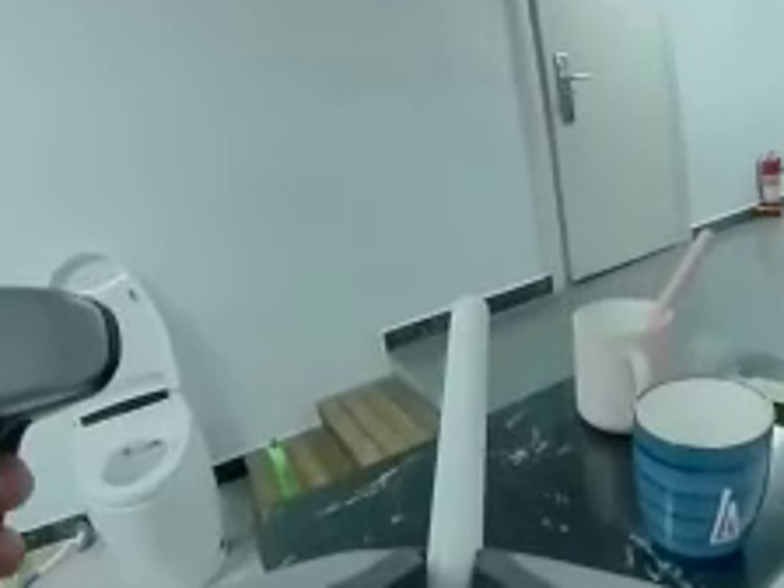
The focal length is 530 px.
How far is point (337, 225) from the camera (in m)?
2.045
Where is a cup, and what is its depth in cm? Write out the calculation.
Pixel: (617, 337)
Opposite edges: (575, 365), (663, 365)
Span in pixels = 663 - 575 = 88 px
Real span ≈ 7.0 cm
Depth = focal length × real span / span in pixels = 530 × 7.0 / 88 = 42.2 cm
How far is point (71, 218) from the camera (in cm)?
157.2
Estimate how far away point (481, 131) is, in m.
2.275
